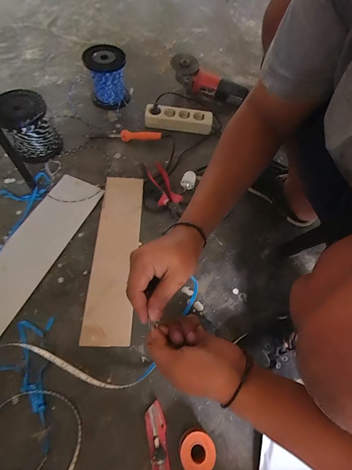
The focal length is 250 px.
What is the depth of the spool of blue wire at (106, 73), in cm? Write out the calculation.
Endpoints: (100, 44), (117, 109)
Real size ≈ 20.3 cm
Size in pixels = √((117 - 100)² + (109 - 44)²) = 67 px
Distance = focal length × real size / size in pixels = 250 × 20.3 / 67 = 75.7 cm
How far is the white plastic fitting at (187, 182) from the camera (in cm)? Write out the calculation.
Endpoints: (188, 170), (188, 190)
Real size ≈ 5.2 cm
Size in pixels = 190 - 170 = 20 px
Distance = focal length × real size / size in pixels = 250 × 5.2 / 20 = 65.0 cm
